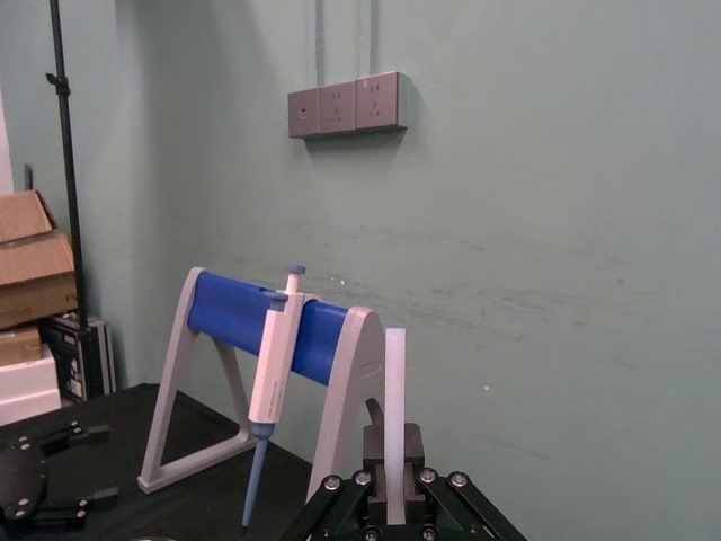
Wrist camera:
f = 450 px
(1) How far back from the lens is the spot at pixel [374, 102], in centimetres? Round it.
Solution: It's 75 cm away.
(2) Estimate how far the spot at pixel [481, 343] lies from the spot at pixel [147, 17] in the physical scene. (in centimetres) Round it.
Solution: roughly 125 cm
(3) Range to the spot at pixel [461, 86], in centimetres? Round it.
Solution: The spot at pixel [461, 86] sits about 69 cm away.
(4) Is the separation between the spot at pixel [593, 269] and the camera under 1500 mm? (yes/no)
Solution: Yes.
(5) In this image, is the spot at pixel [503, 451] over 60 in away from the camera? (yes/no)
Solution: No.
